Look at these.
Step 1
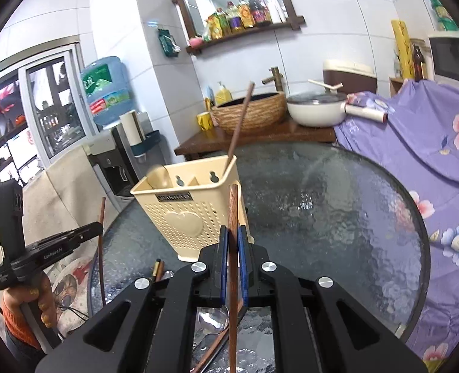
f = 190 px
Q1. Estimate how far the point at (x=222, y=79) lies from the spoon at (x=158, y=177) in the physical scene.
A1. 1062 mm

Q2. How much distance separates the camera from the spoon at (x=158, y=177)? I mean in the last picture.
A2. 282 mm

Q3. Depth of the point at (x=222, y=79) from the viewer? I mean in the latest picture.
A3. 1083 mm

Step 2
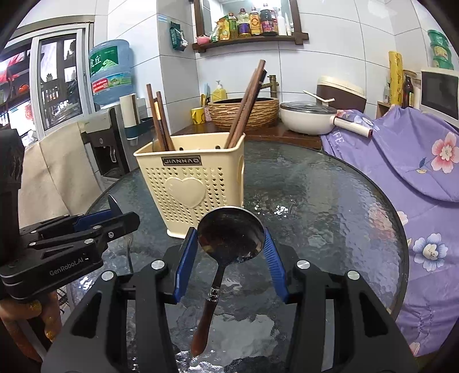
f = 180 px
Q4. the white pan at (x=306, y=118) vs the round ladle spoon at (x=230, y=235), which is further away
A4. the white pan

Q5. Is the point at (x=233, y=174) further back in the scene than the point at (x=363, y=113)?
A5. nope

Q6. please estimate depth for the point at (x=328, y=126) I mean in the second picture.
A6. 648 mm

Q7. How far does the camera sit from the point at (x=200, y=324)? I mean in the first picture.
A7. 195 mm

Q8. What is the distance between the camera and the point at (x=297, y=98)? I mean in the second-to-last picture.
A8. 695 mm

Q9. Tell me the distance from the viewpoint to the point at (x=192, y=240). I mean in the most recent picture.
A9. 104 mm

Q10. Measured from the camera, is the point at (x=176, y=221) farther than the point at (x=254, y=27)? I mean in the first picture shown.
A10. nope

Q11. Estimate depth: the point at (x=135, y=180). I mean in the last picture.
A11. 502 mm

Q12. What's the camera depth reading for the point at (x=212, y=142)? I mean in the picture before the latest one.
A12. 860 mm

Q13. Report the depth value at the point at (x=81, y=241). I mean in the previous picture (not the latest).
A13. 165 mm

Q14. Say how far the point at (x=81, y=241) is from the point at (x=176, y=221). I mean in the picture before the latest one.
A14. 135 mm

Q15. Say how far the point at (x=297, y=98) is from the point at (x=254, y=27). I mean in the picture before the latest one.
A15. 542 mm

